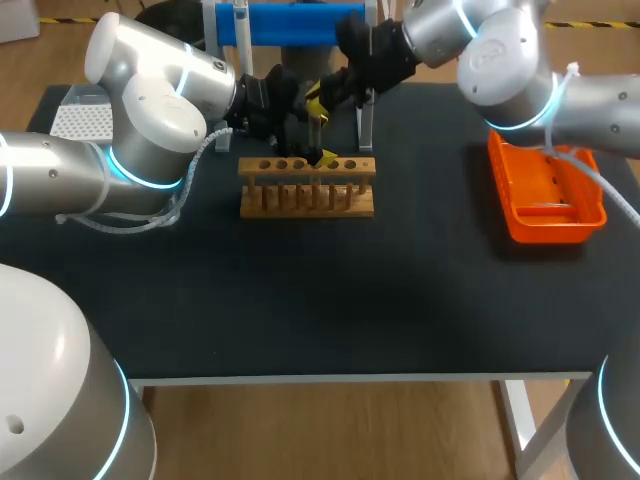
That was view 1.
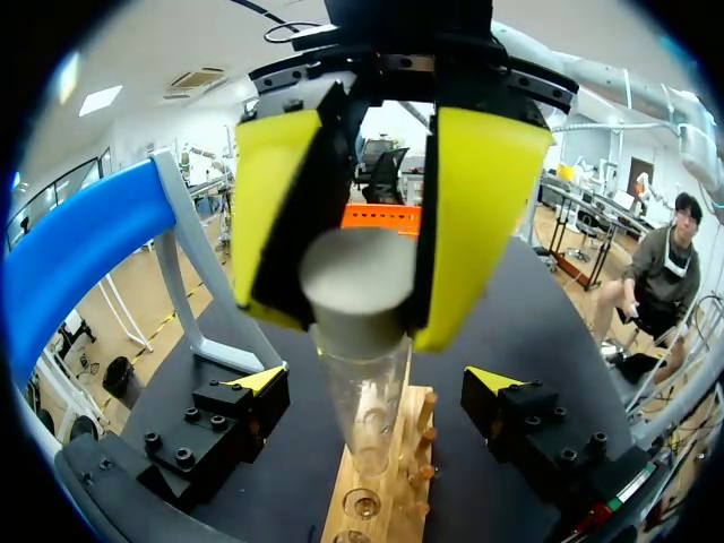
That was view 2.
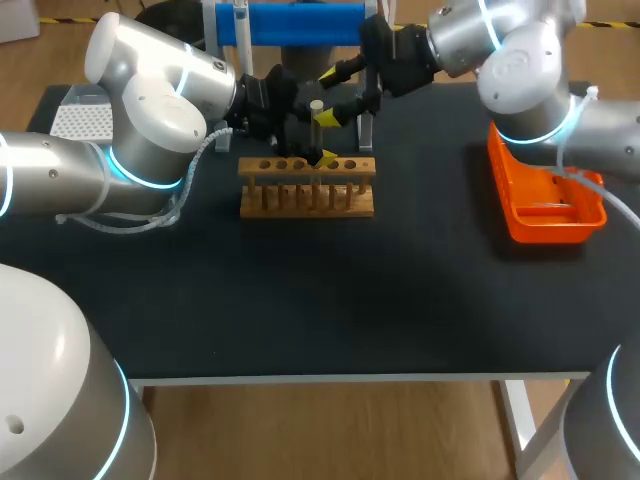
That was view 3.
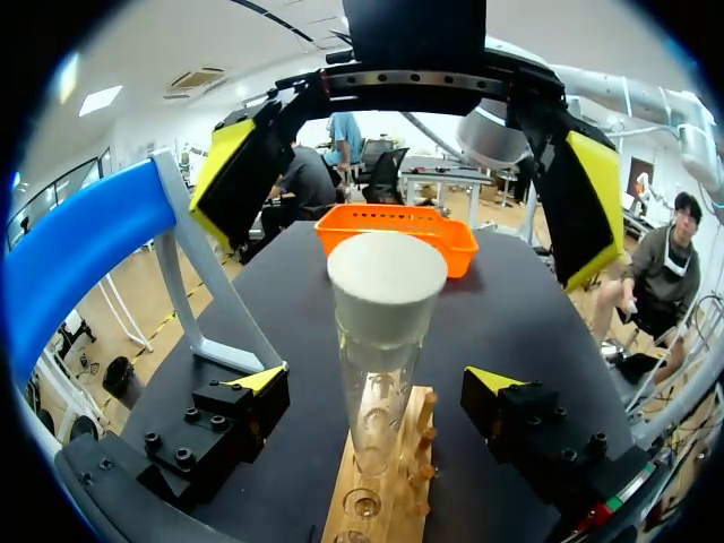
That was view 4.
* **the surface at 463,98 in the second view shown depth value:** 6 centimeters
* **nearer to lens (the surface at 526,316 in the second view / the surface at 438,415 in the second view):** The surface at 438,415 in the second view
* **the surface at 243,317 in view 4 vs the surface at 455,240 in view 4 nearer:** The surface at 243,317 in view 4
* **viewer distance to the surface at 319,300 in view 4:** 39 centimeters
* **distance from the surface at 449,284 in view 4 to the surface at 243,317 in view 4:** 34 centimeters
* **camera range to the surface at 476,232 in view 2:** 7 centimeters
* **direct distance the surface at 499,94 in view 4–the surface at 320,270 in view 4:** 42 centimeters
